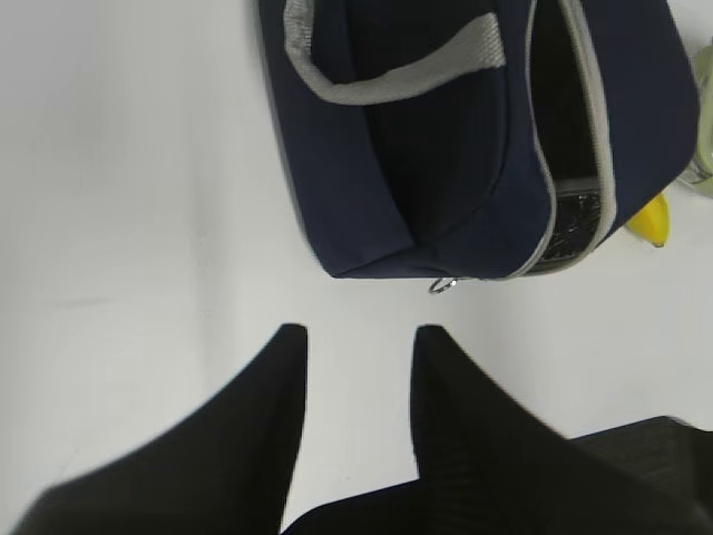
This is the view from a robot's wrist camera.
Estimate from the photo: is the bag at 498,94 more than 0.06m from the gripper's fingertips in a straight line?
A: Yes
B: No
A

with the banana at 650,223 stationary, does the gripper need to move left to line up with it?
A: No
B: Yes
A

Considering only the image's vertical axis, to reach the bag at 498,94, which way does the banana at 650,223 need to move?
A: down
B: up
B

